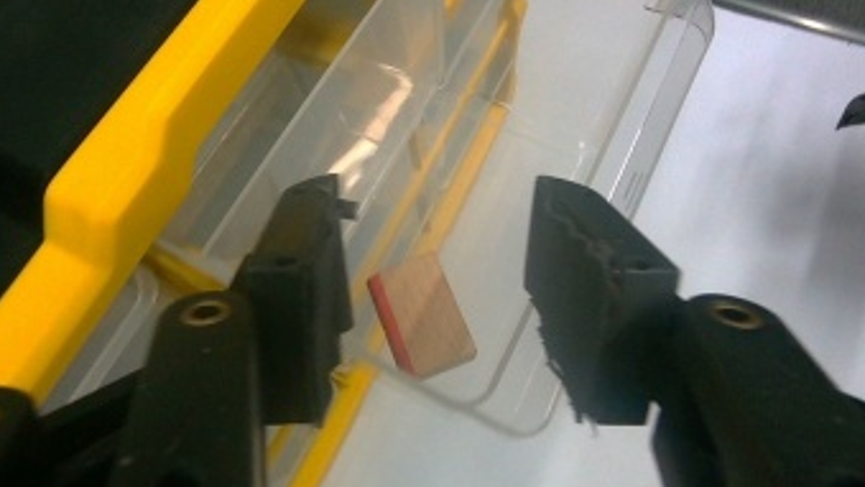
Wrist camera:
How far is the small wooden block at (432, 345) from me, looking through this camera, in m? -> Maybe 0.174 metres.
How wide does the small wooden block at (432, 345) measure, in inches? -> Around 1.0 inches, I'd say.
